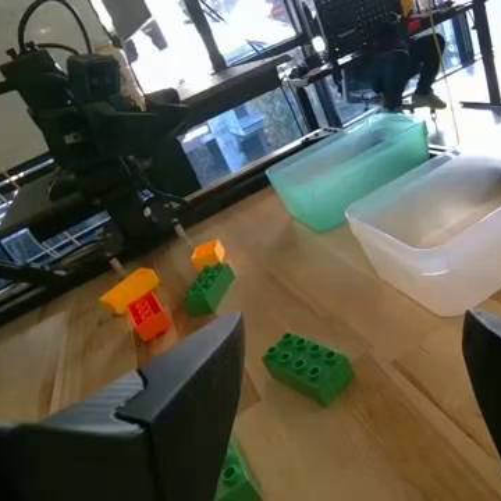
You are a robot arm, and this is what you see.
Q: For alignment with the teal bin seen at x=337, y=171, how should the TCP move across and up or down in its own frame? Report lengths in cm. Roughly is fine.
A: right by 1 centimetre / down by 4 centimetres
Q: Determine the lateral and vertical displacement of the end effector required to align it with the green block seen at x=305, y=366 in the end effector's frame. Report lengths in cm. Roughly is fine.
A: left by 2 centimetres / down by 13 centimetres
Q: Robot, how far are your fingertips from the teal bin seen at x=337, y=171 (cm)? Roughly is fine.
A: 42 centimetres
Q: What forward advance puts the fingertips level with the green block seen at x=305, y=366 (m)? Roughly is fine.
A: 0.17 metres
